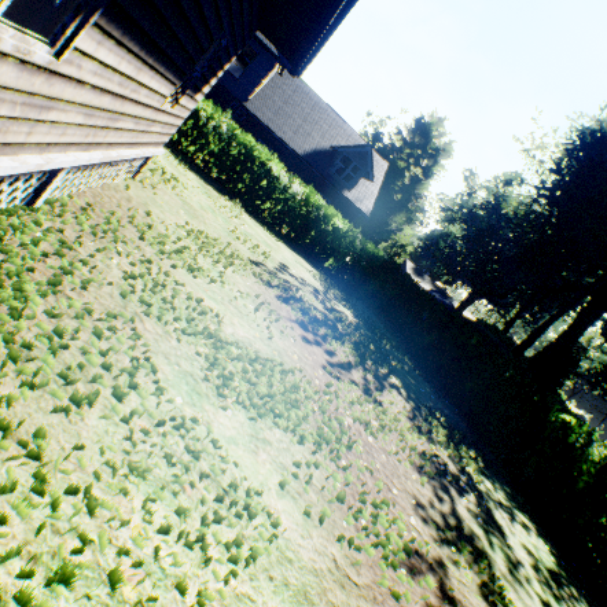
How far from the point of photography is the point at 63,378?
11.9 ft

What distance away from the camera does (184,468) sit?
3742mm

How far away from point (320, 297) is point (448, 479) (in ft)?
22.7

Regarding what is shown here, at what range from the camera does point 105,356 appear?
13.8 ft

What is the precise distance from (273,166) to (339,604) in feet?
53.3

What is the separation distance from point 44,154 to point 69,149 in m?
0.53

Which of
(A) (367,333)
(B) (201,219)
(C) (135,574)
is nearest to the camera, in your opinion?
(C) (135,574)

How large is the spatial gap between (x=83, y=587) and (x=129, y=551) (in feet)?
1.12

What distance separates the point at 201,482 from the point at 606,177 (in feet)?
132

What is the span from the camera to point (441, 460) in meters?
8.53

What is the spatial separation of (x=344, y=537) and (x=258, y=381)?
2.14 m

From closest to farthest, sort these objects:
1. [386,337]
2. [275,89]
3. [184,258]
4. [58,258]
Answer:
1. [58,258]
2. [184,258]
3. [386,337]
4. [275,89]

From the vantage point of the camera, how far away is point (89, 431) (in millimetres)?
3414

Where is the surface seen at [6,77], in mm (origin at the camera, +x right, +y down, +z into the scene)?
(-1927, -1485, 2890)

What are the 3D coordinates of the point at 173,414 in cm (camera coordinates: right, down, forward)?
(-117, 99, 429)

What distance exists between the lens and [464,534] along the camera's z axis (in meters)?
6.57

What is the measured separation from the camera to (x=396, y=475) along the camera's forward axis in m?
6.60

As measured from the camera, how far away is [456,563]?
5.74m

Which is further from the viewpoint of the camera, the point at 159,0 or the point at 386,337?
the point at 386,337

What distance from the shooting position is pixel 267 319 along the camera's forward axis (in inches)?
326

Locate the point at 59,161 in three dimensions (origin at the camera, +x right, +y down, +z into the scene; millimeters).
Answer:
(-2477, -1477, 4586)

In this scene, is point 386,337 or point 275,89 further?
point 275,89

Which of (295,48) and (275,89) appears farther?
(275,89)
